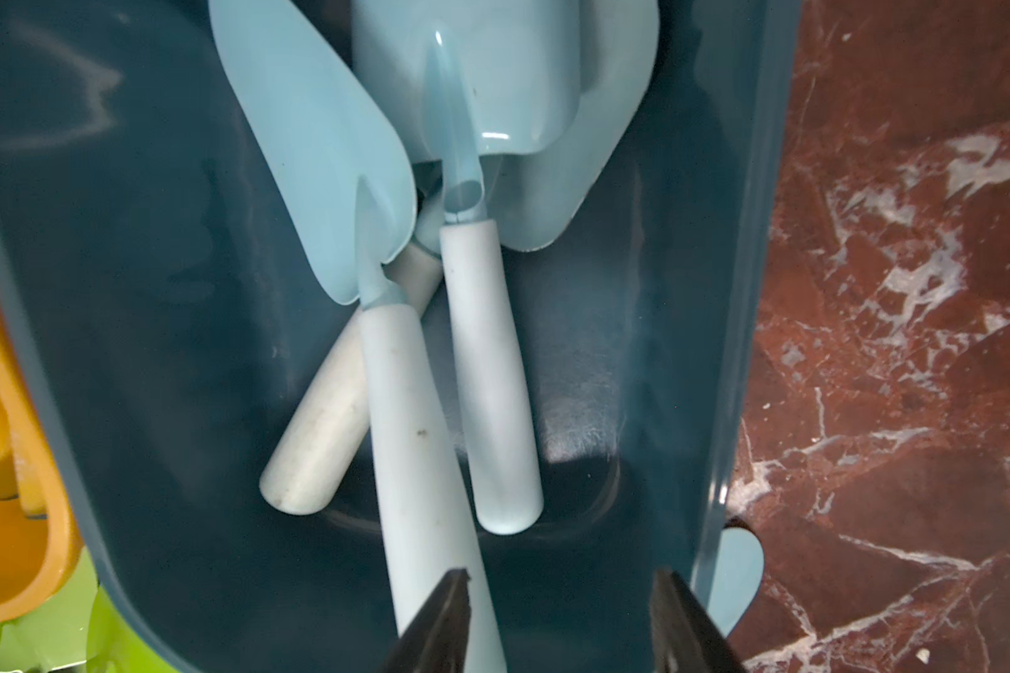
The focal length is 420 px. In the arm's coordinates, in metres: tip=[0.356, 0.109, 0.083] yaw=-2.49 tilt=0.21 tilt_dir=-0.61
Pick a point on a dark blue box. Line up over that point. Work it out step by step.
Dark blue box: pixel (133, 357)
Going straight down, the gripper lands at: (575, 431)
Error right in the image ≈ -0.127 m
Error up in the image ≈ 0.038 m
Image right, in the arm's axes = (cos(yaw), sin(yaw)) = (cos(-2.49), sin(-2.49)) = (-0.795, -0.606)
Image up, in the arm's axes = (-sin(yaw), cos(yaw)) = (0.606, -0.795)
Move = error right × image right + error up × image up = -0.127 × (-0.795, -0.606) + 0.038 × (0.606, -0.795) = (0.124, 0.047) m
Goal = tip + move = (0.356, 0.109) + (0.124, 0.047) = (0.480, 0.156) m
Distance to move = √(0.124² + 0.047²) = 0.133 m
Lined up before moving (within 0.02 m)? 0.133 ≥ 0.02, so no
